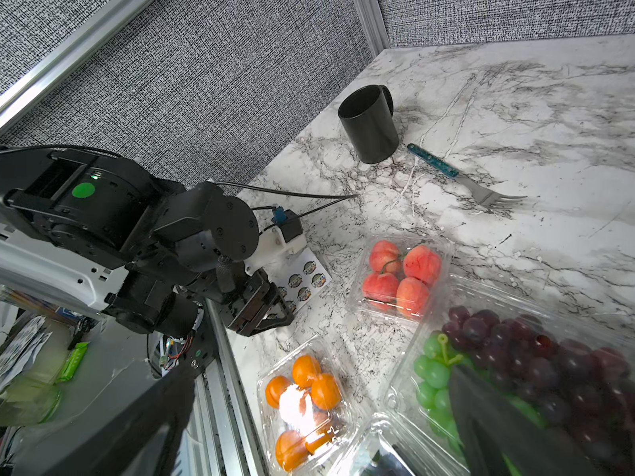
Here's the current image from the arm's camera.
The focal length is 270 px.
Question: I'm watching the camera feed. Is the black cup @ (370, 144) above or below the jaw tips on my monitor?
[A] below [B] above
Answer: B

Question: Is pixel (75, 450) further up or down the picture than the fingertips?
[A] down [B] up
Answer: A

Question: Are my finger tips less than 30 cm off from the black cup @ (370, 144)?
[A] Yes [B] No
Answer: B

